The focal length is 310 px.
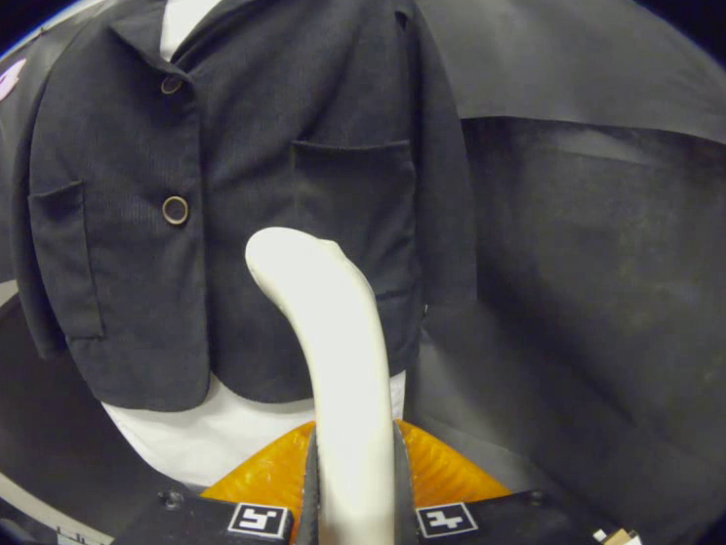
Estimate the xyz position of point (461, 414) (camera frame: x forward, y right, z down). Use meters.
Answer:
(0.599, 0.218, 0.353)

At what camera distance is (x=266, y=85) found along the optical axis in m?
0.18

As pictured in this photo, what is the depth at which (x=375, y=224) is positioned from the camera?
229mm

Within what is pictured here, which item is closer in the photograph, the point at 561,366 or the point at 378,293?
the point at 378,293

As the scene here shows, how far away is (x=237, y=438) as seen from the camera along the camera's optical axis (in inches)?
9.62

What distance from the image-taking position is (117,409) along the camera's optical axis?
0.20m

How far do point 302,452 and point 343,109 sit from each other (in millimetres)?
237

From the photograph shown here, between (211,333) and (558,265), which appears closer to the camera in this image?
(211,333)

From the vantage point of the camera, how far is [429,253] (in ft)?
0.89

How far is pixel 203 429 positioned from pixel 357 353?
0.752 ft

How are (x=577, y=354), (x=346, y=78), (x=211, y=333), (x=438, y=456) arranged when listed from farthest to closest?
(x=577, y=354) → (x=211, y=333) → (x=346, y=78) → (x=438, y=456)

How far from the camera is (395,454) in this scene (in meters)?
0.10

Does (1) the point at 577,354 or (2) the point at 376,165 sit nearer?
(2) the point at 376,165

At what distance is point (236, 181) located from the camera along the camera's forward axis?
0.20m

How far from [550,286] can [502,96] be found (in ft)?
1.01

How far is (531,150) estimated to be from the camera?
33.8 cm

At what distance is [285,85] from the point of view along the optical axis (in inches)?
7.14

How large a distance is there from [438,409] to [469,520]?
69.7cm

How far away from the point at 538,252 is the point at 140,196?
444mm

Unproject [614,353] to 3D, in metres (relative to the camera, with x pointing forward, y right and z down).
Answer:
(0.289, 0.321, 0.107)

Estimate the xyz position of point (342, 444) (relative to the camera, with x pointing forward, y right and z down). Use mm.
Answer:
(99, -8, 72)

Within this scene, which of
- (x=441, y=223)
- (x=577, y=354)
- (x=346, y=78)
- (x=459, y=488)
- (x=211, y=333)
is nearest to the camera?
(x=459, y=488)

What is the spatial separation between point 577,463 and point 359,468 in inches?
20.59
